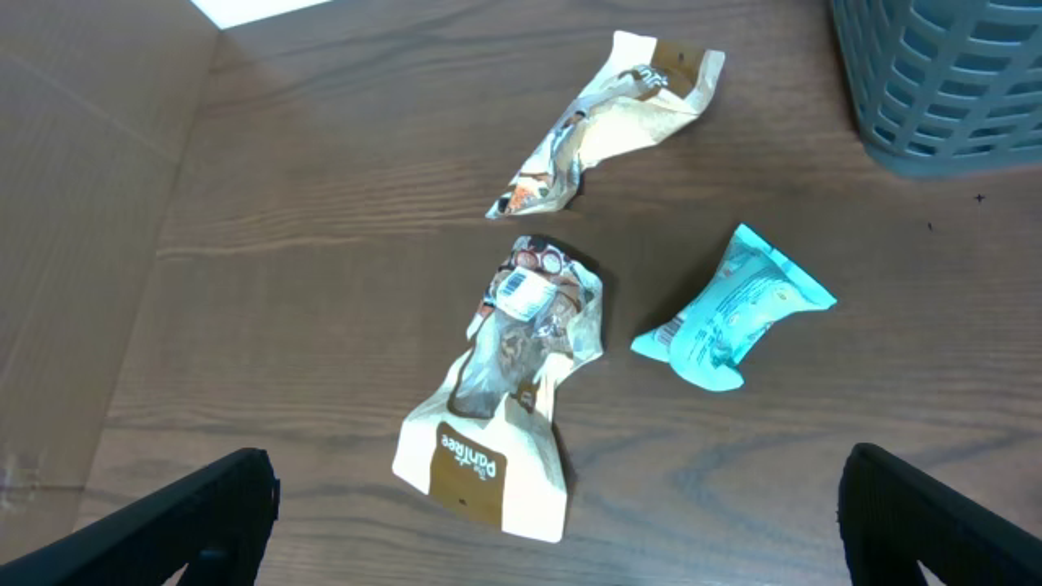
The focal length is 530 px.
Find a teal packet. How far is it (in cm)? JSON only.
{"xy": [761, 287], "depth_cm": 35.5}
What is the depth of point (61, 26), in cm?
54.5
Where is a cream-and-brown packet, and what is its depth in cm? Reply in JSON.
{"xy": [645, 96], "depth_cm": 41.8}
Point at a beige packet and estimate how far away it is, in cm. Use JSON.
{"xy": [476, 456], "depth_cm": 37.8}
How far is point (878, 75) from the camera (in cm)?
32.8
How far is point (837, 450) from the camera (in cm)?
34.9
